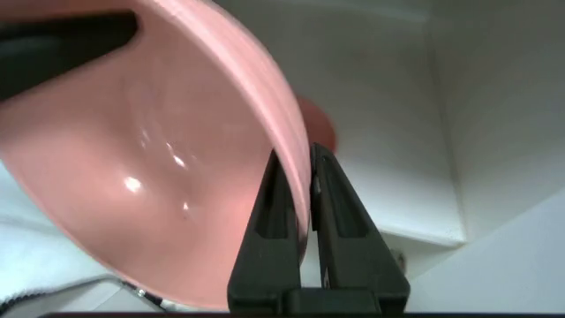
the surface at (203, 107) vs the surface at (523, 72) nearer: the surface at (203, 107)
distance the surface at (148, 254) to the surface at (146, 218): 20 millimeters
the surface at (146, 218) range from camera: 164 millimeters
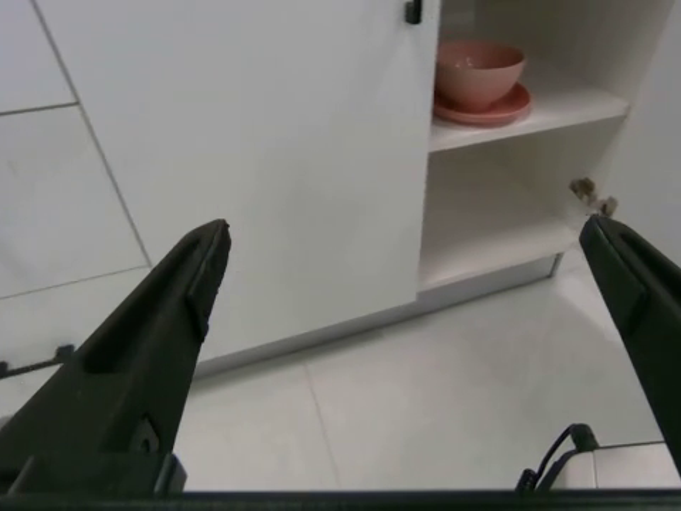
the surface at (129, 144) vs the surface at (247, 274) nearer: the surface at (129, 144)
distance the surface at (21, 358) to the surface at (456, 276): 672 millimeters
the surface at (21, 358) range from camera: 643 millimeters
